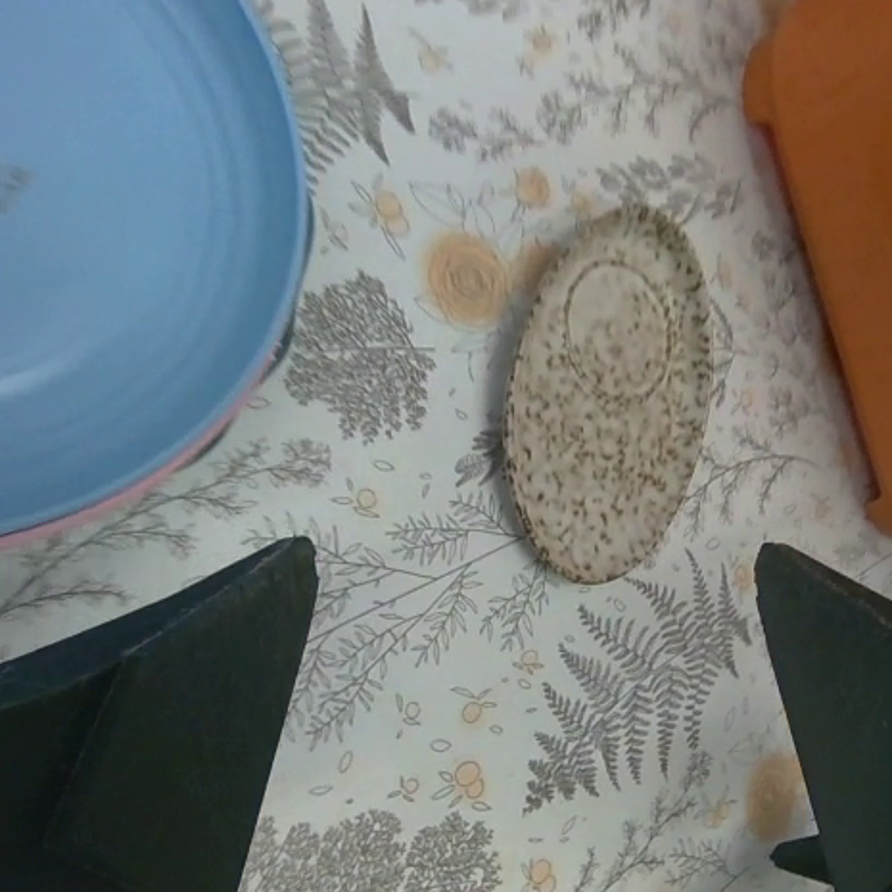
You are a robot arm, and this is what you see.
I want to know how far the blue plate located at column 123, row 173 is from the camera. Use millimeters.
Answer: 215 mm
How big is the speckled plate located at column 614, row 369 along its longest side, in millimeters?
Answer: 173 mm
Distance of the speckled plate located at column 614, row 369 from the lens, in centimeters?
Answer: 34.9 cm
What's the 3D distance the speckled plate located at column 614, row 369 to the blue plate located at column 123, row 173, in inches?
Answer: 8.2 in
